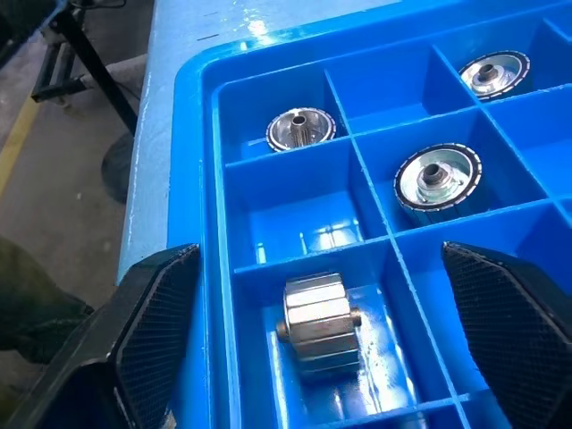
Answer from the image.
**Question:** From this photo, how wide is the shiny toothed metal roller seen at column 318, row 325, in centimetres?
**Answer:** 2.6 cm.

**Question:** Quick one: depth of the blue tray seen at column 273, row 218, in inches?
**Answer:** 6.5 in.

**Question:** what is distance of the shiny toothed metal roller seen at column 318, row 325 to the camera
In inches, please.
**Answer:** 4.2 in.

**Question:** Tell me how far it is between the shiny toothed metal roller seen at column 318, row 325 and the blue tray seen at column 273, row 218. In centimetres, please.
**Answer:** 6.8 cm.

